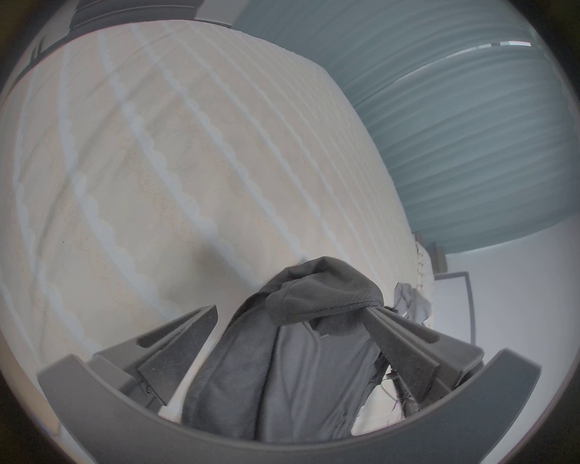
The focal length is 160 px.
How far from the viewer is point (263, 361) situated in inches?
5.43

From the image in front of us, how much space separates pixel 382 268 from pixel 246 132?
47.4 centimetres

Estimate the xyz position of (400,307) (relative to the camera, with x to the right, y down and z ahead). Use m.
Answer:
(0.383, 0.258, 0.435)

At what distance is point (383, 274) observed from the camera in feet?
1.371

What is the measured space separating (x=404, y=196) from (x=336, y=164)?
1289 millimetres

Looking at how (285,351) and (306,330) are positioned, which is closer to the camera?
(285,351)

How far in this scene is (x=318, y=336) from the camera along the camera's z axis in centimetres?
19.9

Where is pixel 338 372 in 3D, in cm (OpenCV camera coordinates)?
(8.7, 24.9, 21.3)

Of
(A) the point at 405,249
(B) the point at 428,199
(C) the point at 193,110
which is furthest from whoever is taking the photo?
(B) the point at 428,199

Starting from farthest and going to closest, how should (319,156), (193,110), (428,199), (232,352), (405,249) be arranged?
(428,199)
(405,249)
(319,156)
(193,110)
(232,352)

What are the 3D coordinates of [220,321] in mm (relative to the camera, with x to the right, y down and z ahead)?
(-65, 86, 130)

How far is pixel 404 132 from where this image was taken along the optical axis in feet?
3.012

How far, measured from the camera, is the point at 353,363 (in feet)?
0.804

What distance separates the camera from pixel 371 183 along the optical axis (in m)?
0.515

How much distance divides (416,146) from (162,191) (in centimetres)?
151.7

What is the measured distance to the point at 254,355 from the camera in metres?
0.134

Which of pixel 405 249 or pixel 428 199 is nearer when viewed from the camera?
pixel 405 249

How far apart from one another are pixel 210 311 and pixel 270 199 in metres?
0.150

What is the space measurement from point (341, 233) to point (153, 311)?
300mm

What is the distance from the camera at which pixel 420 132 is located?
0.843 metres

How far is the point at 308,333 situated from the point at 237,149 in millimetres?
262

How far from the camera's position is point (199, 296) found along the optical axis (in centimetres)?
12.4

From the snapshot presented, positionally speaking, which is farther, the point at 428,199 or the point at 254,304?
the point at 428,199
